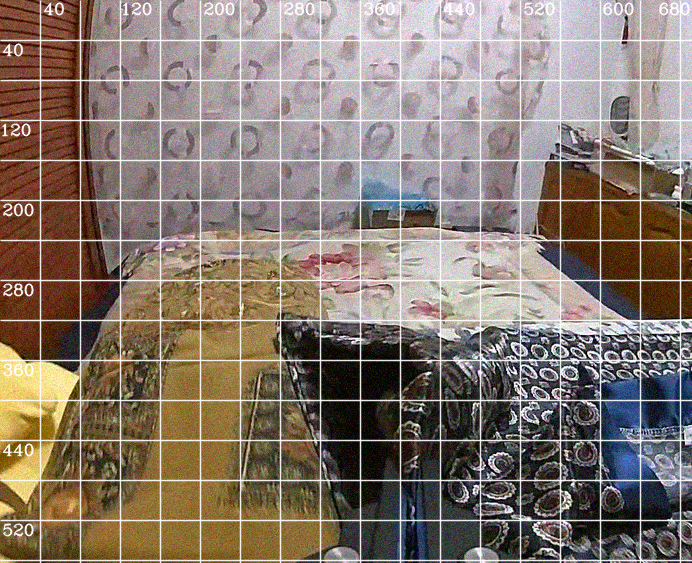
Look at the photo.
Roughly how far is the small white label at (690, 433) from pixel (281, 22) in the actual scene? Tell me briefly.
Between the small white label at (690, 433) and pixel (281, 22), the distance is 79.8 inches.

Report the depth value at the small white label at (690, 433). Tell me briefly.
From the lens, the small white label at (690, 433) is about 7.6 inches away.

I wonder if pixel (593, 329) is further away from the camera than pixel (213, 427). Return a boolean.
true

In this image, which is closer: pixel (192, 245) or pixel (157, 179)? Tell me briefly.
Comparing pixel (192, 245) with pixel (157, 179), the nearer to the camera is pixel (192, 245).

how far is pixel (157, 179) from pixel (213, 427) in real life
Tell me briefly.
The distance separating pixel (213, 427) and pixel (157, 179) is roughly 77.1 inches.

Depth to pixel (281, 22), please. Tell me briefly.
Pixel (281, 22) lies at roughly 66.2 inches from the camera.

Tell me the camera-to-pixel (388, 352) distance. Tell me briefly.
Pixel (388, 352) has a depth from the camera of 5.6 inches.

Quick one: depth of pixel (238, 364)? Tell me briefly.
In camera coordinates, pixel (238, 364) has a depth of 9.3 inches.

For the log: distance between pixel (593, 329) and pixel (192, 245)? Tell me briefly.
Going straight from pixel (593, 329) to pixel (192, 245) covers 45.1 inches.

